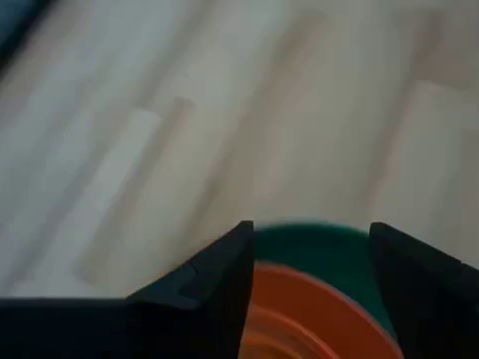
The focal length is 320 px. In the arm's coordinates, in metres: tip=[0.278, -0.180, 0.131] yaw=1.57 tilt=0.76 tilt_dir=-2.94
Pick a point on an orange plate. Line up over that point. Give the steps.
Orange plate: at (305, 319)
Where the gripper would land: (337, 278)
Error right in the image ~ -0.023 m
Error up in the image ~ -0.026 m
Image right, in the arm's axes = (cos(yaw), sin(yaw)) = (cos(1.57), sin(1.57)) = (0.001, 1.000)
Image up, in the arm's axes = (-sin(yaw), cos(yaw)) = (-1.000, 0.001)
Move = error right * image right + error up * image up = -0.023 * (0.001, 1.000) + (-0.026) * (-1.000, 0.001) = (0.026, -0.023) m
Target = tip + move = (0.278, -0.180) + (0.026, -0.023) = (0.304, -0.203) m
Distance to move = sqrt(0.026**2 + (-0.023)**2) = 0.035 m
Lined up before moving (within 0.02 m)? 0.035 >= 0.02, so no
